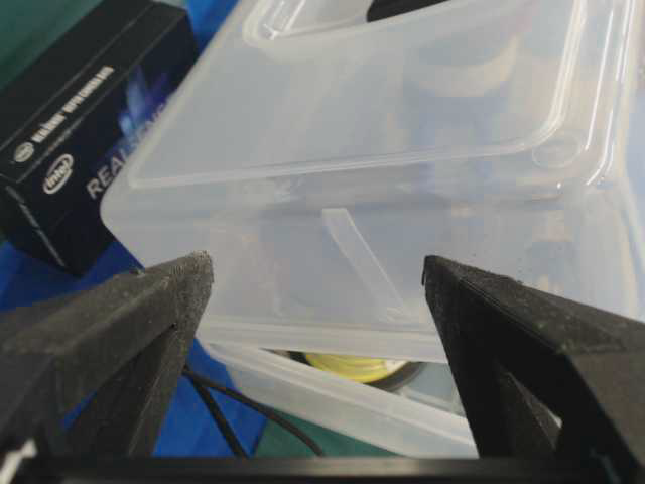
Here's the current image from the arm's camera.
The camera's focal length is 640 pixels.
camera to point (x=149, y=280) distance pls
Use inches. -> 5 inches
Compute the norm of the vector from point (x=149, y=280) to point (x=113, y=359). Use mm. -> 27 millimetres
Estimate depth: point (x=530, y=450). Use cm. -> 12 centimetres
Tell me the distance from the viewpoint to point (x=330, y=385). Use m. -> 0.26 metres
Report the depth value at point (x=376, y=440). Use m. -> 0.31 metres
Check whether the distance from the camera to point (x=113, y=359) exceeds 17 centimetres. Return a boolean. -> false
